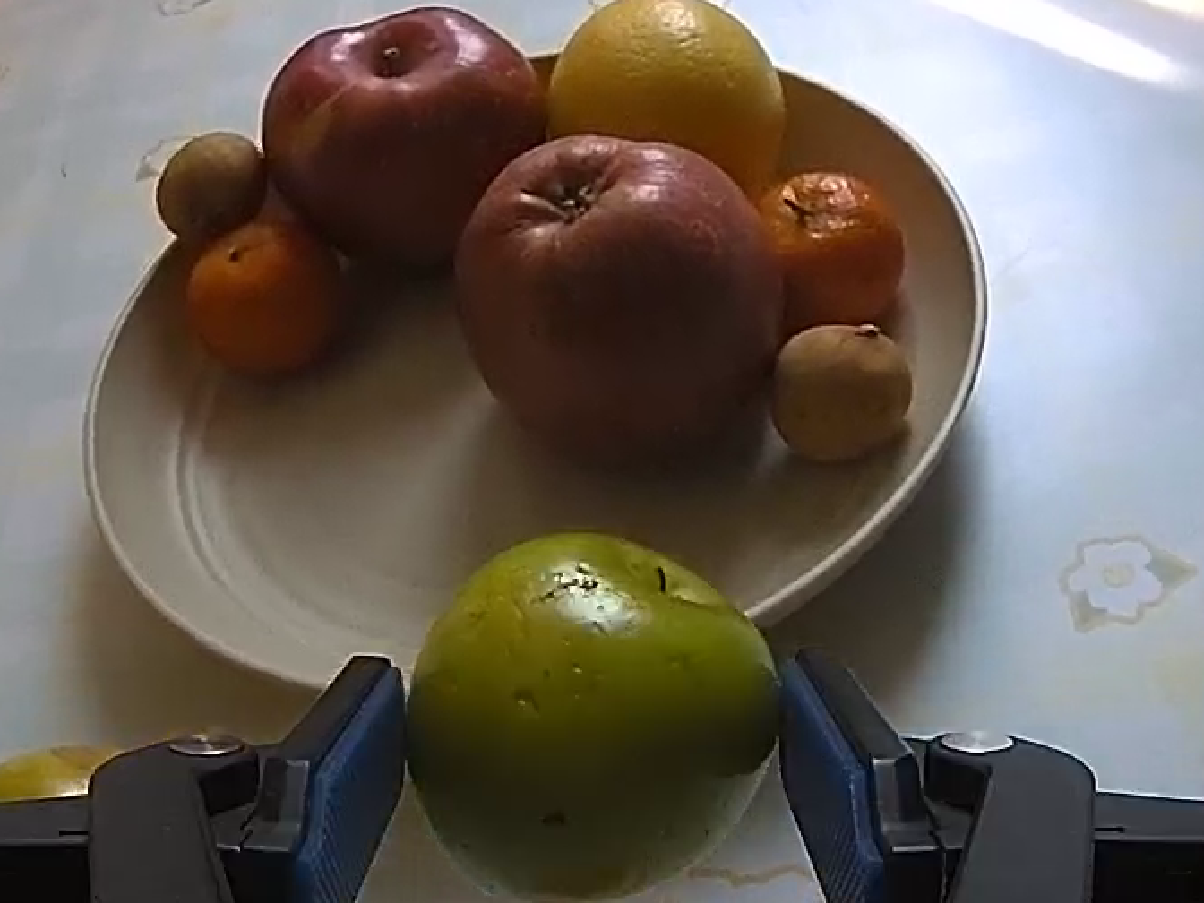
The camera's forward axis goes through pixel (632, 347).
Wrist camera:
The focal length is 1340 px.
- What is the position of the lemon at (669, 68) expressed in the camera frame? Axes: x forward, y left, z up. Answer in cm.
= (29.3, -1.7, 6.8)
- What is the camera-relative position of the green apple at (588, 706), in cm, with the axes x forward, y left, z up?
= (13.6, 0.1, -3.5)
